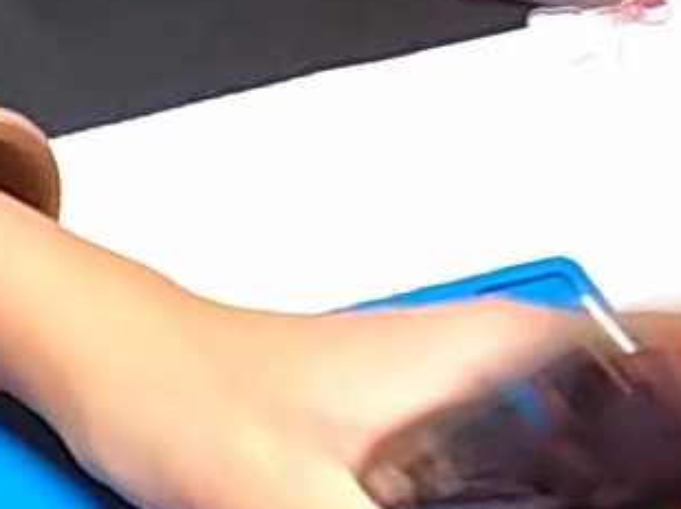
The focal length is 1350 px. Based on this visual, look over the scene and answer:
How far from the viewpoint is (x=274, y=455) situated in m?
0.210

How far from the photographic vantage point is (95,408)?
236mm

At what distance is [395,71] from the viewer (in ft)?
1.305

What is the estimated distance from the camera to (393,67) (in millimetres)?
397

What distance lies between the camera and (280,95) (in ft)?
1.270

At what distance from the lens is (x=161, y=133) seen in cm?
37.9

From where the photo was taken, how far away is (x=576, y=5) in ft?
1.374

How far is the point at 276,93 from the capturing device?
1.268 feet
